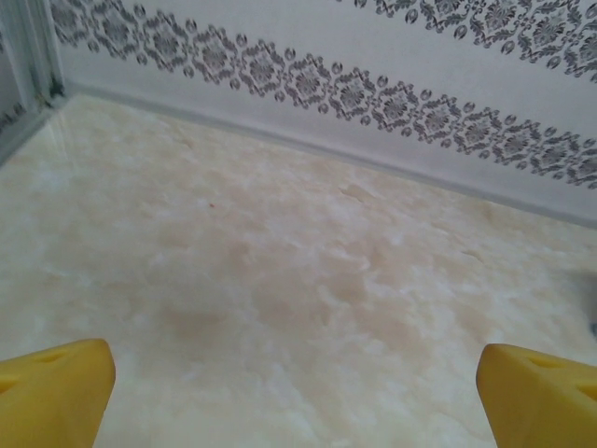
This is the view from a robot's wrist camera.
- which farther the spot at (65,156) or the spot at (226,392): the spot at (65,156)
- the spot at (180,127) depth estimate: 45.8 centimetres
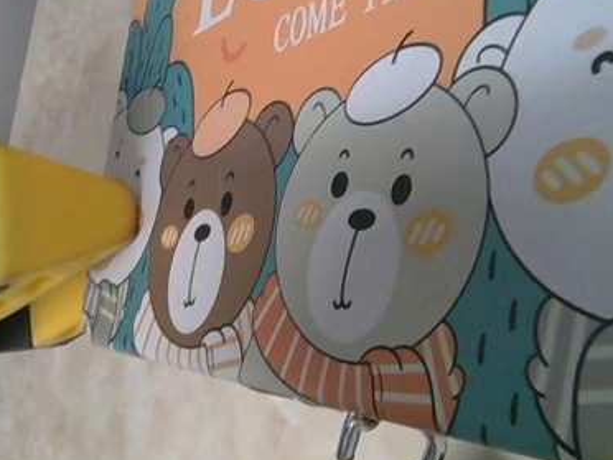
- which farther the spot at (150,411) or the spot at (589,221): the spot at (150,411)
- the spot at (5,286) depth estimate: 14.0 centimetres
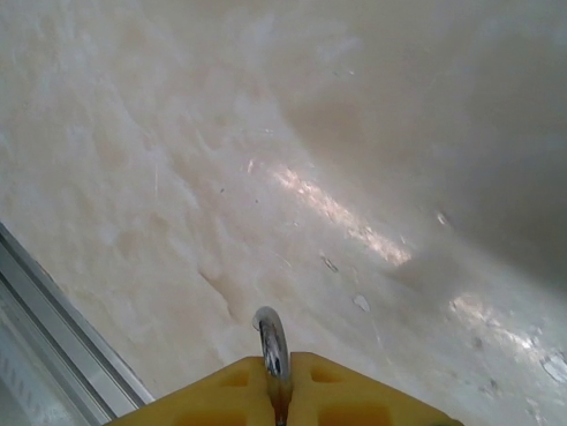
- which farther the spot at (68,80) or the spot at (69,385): the spot at (69,385)
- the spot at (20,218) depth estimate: 27.0 centimetres
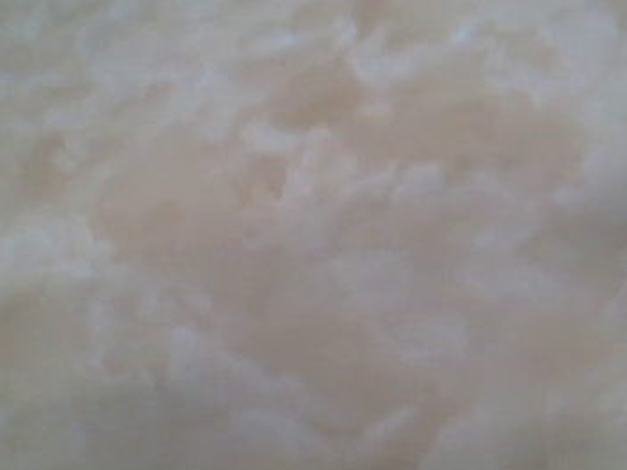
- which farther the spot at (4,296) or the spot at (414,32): the spot at (414,32)
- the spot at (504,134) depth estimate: 23.7 centimetres
